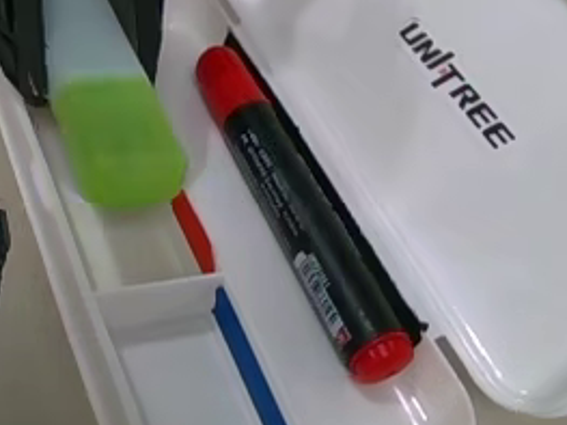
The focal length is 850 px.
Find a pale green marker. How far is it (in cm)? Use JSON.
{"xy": [123, 152], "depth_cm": 22.9}
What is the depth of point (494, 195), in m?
0.223
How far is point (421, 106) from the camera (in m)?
0.243
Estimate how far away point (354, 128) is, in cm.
25.7
